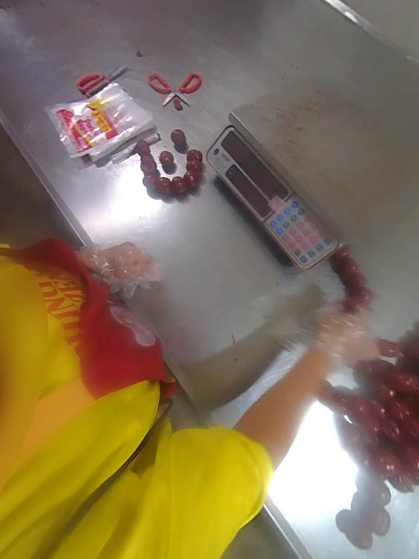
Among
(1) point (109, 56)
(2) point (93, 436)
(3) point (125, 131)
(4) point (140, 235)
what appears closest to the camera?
(2) point (93, 436)

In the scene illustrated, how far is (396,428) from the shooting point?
14.75 inches

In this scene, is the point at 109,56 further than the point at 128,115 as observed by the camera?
Yes

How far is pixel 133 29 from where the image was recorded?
30.53 inches

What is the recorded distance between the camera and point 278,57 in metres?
0.681

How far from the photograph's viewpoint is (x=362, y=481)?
1.253 ft

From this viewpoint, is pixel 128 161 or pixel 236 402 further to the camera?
pixel 128 161

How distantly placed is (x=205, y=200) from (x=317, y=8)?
3.024ft

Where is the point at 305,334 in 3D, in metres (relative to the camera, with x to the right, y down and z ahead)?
(0.167, 0.095, 0.380)

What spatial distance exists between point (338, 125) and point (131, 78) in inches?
22.90

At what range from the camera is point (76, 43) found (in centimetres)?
69.9

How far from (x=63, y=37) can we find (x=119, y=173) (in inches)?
22.26

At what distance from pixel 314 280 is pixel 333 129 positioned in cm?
31.1

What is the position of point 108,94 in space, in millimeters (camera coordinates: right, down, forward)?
(-268, -492, 598)

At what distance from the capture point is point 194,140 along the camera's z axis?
588 mm

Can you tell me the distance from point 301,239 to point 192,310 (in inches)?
10.60

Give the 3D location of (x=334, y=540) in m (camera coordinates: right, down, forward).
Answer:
(0.215, 0.447, 0.373)

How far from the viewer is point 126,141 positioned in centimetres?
57.9

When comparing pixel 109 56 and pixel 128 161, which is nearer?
pixel 128 161

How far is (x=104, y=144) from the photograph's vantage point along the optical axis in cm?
56.5

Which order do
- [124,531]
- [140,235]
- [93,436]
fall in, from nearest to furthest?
[124,531], [93,436], [140,235]

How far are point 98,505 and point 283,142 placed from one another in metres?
0.566

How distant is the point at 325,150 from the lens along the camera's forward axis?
0.449m
